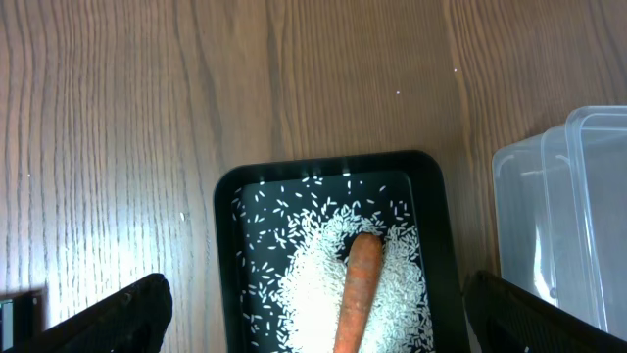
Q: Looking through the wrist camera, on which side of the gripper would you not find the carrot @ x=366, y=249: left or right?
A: left
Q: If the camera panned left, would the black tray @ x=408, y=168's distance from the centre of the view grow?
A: yes
